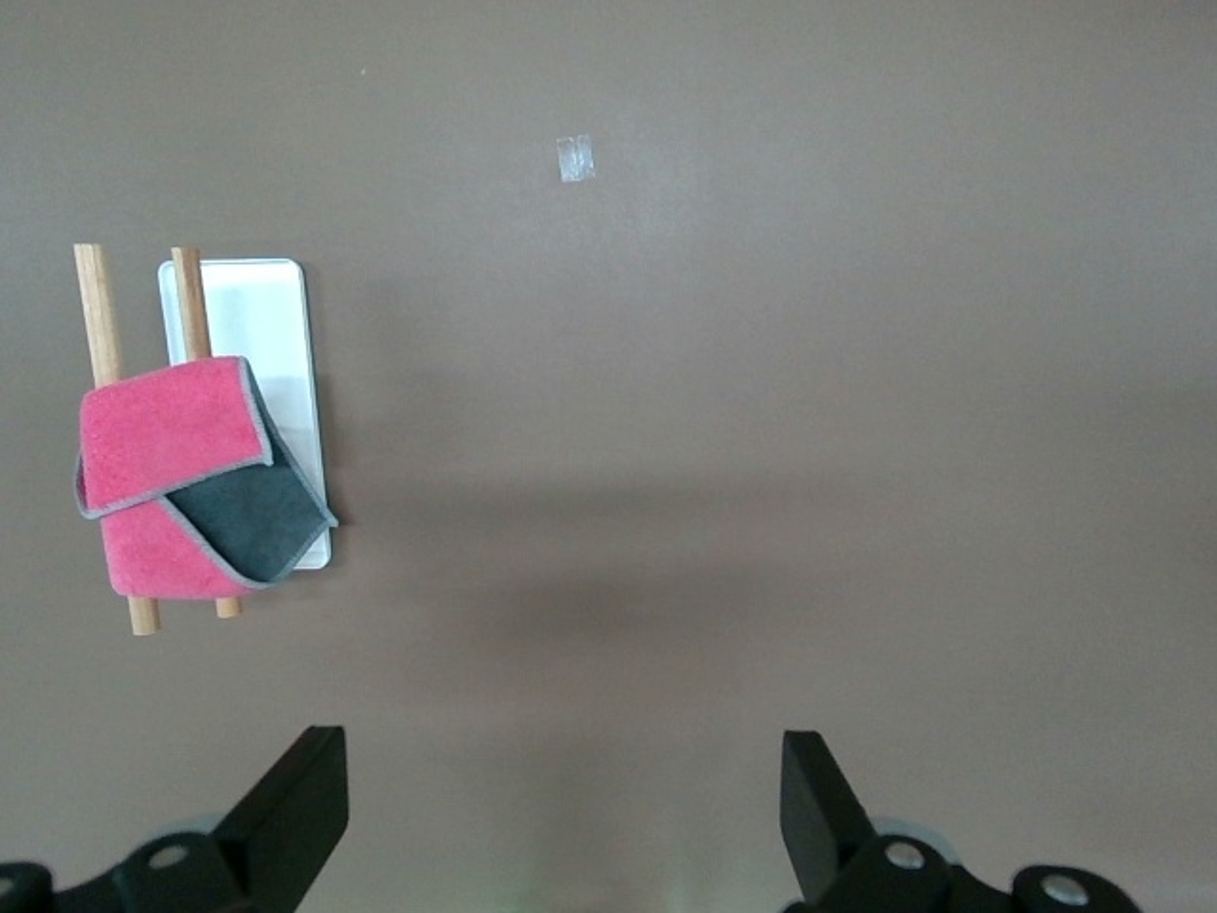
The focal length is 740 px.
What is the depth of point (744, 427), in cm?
56.4
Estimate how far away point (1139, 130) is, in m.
0.519
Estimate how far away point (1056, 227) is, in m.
0.533
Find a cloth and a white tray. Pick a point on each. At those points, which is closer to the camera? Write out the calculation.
Cloth: pixel (196, 489), depth ≈ 46.2 cm
White tray: pixel (255, 295), depth ≈ 54.8 cm
Compare the depths: 46.2 < 54.8
Closer: cloth
